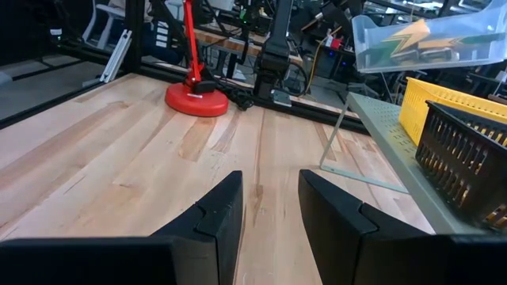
Query: How far is the basket at pixel x=462, y=150 displaced sideways from the gripper fingers? In cm, please.
Result: 12.9 cm right
Query: Please estimate how far the basket at pixel x=462, y=150 lies ahead of the gripper tips along its pointing axis. In cm, please.
Result: 6.1 cm
